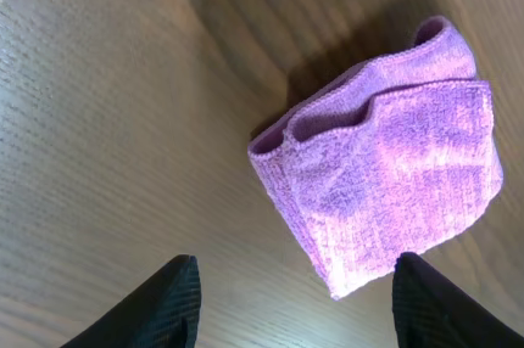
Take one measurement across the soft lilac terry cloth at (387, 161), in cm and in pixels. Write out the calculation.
Real size ≈ 13.4 cm
Edge pixels: (288, 223), (490, 97)
Size in the image = √((490 - 288)² + (223 - 97)²) = 238 px
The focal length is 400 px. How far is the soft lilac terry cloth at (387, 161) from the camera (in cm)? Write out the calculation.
Distance from the camera = focal length × real size / size in the image = 400 × 13.4 / 238 = 22.5 cm
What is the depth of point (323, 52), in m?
0.228
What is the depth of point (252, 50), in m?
0.208
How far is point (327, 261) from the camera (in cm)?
24.5
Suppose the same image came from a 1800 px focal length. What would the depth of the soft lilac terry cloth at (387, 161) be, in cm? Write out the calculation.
Distance from the camera = focal length × real size / size in the image = 1800 × 13.4 / 238 = 101.3 cm
